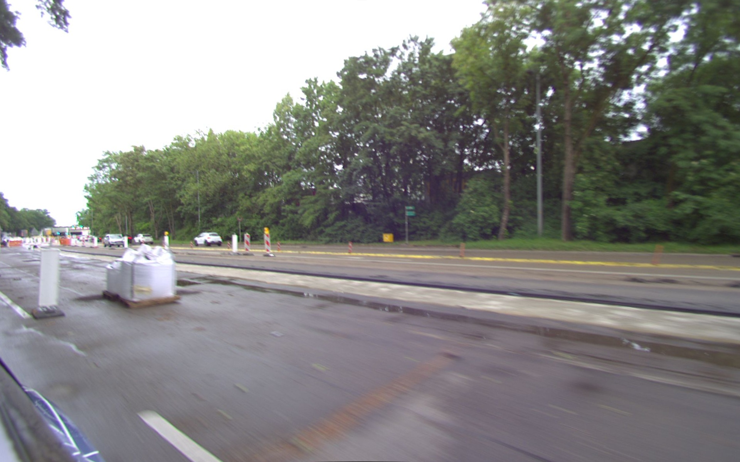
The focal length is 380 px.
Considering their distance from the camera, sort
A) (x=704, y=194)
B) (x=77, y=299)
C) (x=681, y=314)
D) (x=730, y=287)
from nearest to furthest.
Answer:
(x=681, y=314), (x=730, y=287), (x=77, y=299), (x=704, y=194)

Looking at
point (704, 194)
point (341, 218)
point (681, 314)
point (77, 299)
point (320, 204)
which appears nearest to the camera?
point (681, 314)

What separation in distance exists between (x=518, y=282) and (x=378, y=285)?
3.64 metres

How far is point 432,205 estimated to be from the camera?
3410 centimetres

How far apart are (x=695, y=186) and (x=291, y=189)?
1250 inches

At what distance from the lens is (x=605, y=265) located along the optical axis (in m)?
13.2

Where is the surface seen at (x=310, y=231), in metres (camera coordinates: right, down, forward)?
(-5.32, 0.21, 37.63)

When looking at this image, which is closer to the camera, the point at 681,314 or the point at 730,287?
the point at 681,314

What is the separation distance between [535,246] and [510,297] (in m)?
14.9

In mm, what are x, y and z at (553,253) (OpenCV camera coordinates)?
(9766, 1215, 19879)

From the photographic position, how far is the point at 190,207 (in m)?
54.1

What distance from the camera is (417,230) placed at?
98.0ft

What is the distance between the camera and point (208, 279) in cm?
1361

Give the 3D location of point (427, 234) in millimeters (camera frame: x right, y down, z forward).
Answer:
(4784, 368, 29229)

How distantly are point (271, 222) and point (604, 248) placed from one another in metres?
33.3

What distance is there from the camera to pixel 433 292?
30.2ft

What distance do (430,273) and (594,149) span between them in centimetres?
1566

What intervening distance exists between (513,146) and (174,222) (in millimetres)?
55227

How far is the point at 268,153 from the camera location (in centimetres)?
4419

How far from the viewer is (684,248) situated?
56.9 ft

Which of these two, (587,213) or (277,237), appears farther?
(277,237)

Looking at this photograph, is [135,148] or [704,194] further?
[135,148]

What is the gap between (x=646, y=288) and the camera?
8.34 metres
